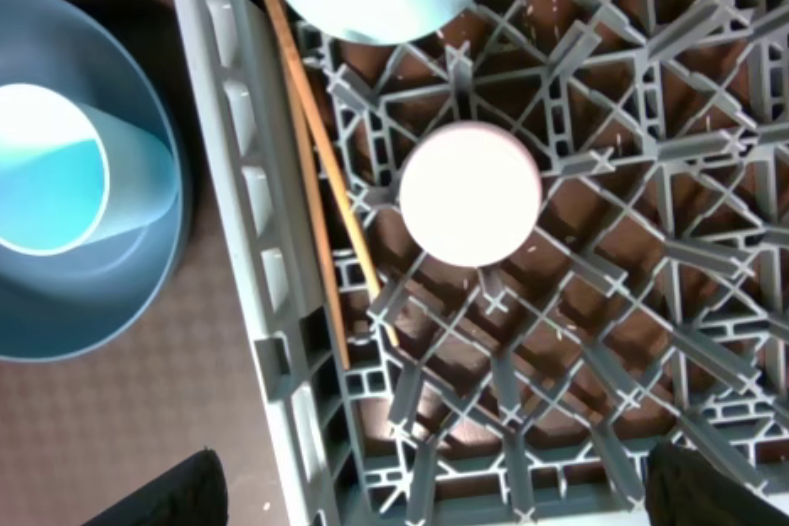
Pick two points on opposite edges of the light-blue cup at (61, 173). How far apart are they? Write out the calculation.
Physical size ≈ 7.5 cm
Edges: (28, 254), (90, 106)
Size in the image = √((90 - 28)² + (254 - 106)²) = 160 px
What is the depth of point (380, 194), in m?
0.30
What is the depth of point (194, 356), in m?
0.35
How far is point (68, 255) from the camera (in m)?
0.35
